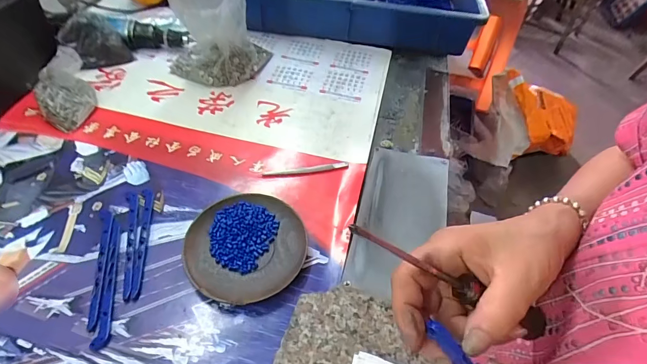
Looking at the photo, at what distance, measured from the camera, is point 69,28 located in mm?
512

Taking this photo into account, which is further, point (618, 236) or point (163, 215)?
point (163, 215)

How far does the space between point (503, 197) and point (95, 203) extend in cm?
127.4

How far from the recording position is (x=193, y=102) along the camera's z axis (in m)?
0.501

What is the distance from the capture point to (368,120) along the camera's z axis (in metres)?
0.496

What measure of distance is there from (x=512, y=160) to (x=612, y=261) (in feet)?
3.718

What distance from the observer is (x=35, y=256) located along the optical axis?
0.342 m

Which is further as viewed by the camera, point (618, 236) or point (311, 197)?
point (311, 197)

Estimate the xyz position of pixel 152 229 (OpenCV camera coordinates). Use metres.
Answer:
(-0.174, 0.049, 0.368)

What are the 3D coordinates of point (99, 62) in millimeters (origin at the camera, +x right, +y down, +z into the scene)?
(-326, -174, 527)

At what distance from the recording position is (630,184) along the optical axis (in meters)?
0.257

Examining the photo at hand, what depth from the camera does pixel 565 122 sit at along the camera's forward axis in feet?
4.128

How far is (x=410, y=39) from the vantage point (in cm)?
60.2

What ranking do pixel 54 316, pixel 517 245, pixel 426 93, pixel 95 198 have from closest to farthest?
pixel 517 245
pixel 54 316
pixel 95 198
pixel 426 93

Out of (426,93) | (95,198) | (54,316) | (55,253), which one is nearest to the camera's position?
(54,316)

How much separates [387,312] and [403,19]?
1.564 feet

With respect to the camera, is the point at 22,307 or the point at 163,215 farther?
the point at 163,215

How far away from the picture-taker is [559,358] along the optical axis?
23.8cm

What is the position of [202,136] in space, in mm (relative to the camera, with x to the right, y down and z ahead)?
(-154, -58, 461)

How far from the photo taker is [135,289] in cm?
32.9

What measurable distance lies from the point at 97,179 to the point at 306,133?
0.813 ft

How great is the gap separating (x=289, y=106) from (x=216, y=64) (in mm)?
127

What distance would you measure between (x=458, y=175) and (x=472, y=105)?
0.509 meters
